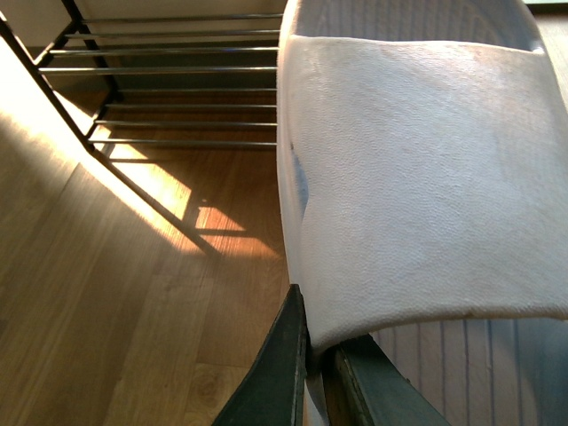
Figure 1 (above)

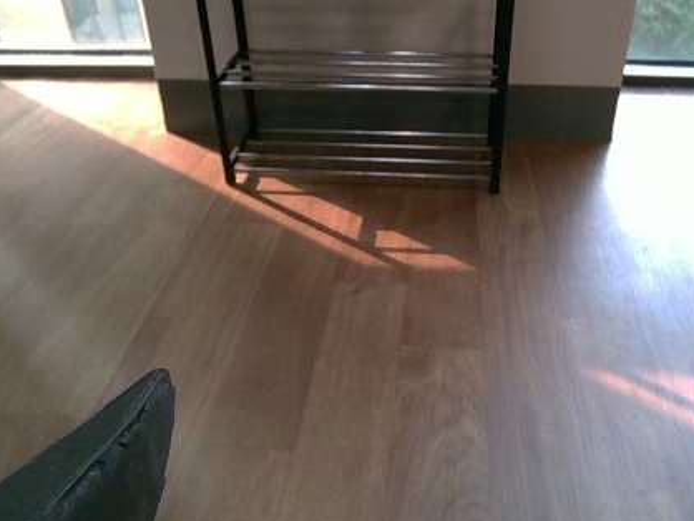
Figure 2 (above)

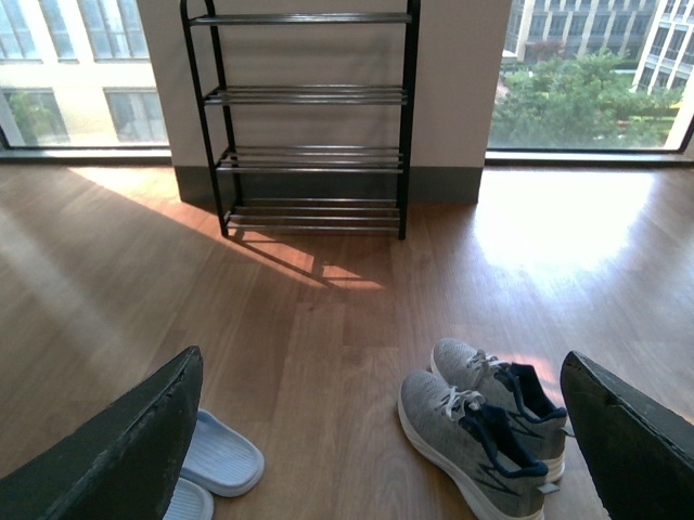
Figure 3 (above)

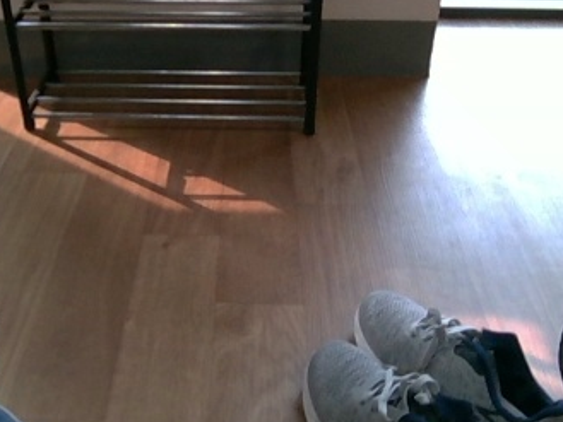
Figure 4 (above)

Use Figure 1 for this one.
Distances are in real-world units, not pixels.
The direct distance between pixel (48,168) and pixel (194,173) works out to 12.8 inches.
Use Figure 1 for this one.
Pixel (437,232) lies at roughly 2.8 inches from the camera.
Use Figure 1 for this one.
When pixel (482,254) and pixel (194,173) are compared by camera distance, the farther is pixel (194,173).
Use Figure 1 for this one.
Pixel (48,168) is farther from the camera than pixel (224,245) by 5.2 inches.
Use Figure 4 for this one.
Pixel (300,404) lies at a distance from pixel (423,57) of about 31.7 inches.
